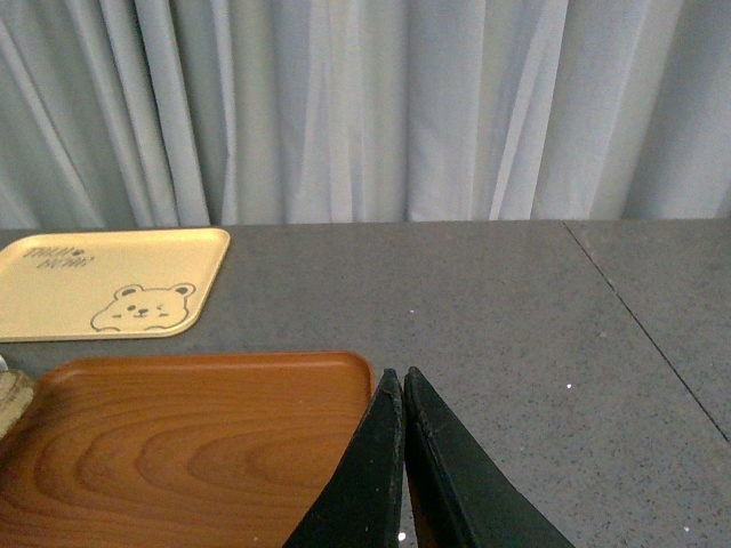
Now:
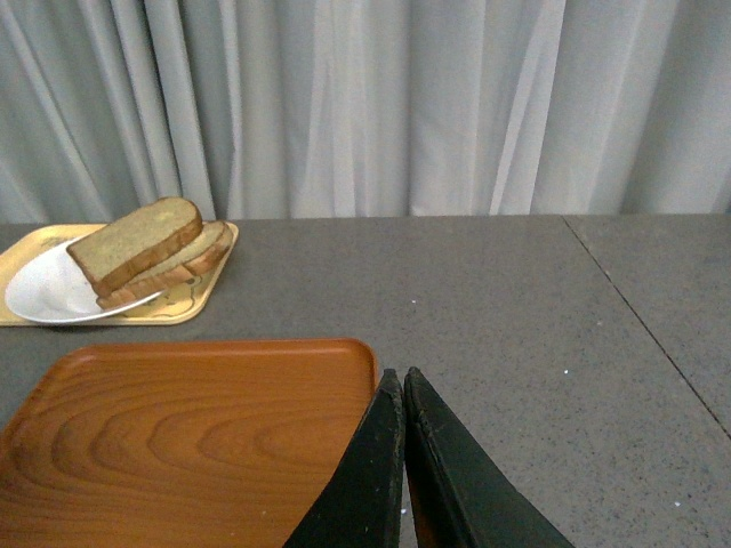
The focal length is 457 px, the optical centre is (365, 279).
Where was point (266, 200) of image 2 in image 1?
[261, 204]
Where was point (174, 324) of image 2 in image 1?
[166, 337]
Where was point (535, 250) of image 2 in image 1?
[535, 257]
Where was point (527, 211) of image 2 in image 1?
[527, 217]
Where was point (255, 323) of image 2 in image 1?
[248, 334]
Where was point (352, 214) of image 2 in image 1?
[349, 219]
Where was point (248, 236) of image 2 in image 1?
[242, 243]
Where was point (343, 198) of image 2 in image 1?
[340, 203]
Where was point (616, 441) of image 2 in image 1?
[621, 460]
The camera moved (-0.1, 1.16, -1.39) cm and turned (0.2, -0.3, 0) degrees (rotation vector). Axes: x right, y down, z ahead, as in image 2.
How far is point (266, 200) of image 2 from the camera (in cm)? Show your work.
Same point in image 1: (261, 204)
Lens distortion: small
With the camera's turn undone = (261, 204) rotated by (-0.2, 0.3, 0) degrees = (264, 206)
Parallax in y = 206 - 200 = 6 px, too small to triangulate
Depth ≈ 69.5 cm
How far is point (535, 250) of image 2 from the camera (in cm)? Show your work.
Same point in image 1: (535, 257)
Lens distortion: small
With the camera's turn undone = (535, 257) rotated by (-0.2, 0.3, 0) degrees = (538, 259)
Parallax in y = 259 - 250 = 9 px, too small to triangulate
Depth ≈ 61.1 cm
